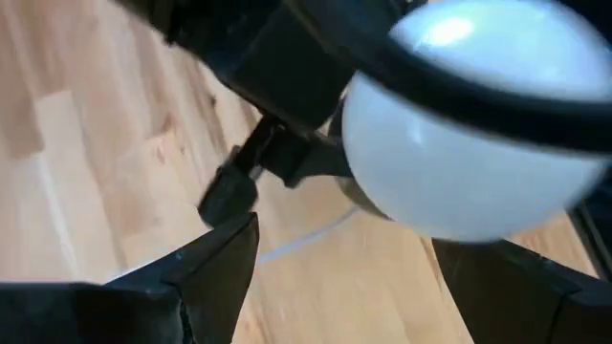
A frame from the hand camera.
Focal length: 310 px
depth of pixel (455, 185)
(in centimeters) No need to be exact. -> Its depth is about 7 cm.
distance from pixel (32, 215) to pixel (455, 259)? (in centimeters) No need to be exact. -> I get 35 cm.
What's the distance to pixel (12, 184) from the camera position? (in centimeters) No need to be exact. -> 28 cm from the camera.
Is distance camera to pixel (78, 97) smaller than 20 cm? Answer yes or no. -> no
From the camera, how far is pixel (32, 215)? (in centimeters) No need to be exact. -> 28 cm.
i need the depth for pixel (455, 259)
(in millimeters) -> Depth: 90 mm.
